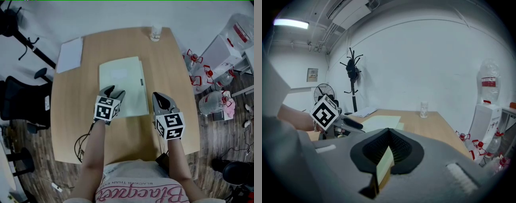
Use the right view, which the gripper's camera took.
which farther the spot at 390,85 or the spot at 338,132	the spot at 390,85
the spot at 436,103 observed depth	21.8 inches
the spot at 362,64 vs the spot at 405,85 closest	the spot at 405,85
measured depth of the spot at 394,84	28.9 inches
